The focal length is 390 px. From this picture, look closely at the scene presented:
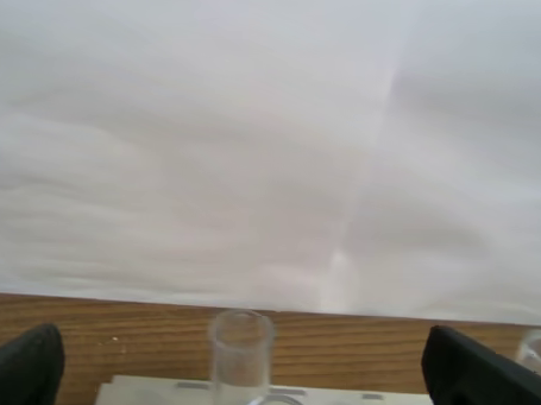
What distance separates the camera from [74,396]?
20.7 centimetres

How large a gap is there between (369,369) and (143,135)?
0.213 m

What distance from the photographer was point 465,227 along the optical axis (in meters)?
0.288

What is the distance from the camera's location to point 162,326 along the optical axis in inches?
10.46

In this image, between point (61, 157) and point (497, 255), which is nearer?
point (61, 157)

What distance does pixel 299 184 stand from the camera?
0.256 metres

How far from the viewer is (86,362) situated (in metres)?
0.229

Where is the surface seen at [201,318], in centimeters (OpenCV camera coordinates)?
(-5.1, 8.5, 27.8)

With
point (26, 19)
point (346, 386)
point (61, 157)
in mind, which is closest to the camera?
point (26, 19)

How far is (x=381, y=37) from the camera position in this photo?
0.224m

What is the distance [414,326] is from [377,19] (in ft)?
0.738

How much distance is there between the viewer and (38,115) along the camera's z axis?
0.707 ft

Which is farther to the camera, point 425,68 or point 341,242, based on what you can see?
point 341,242

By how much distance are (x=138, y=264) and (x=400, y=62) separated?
21.4 cm

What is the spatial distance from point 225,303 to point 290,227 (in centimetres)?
7.9

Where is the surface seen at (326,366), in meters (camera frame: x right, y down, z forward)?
(0.037, 0.110, 0.259)

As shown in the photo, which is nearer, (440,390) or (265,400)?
(440,390)

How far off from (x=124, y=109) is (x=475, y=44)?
20.8 centimetres

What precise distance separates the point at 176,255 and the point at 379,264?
0.149m

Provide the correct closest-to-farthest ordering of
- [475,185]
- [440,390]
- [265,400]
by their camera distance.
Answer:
[440,390] → [265,400] → [475,185]

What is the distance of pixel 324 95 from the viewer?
0.765 ft

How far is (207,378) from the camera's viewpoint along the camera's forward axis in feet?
0.769

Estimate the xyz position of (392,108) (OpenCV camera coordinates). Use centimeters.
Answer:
(7.4, -5.7, 24.3)
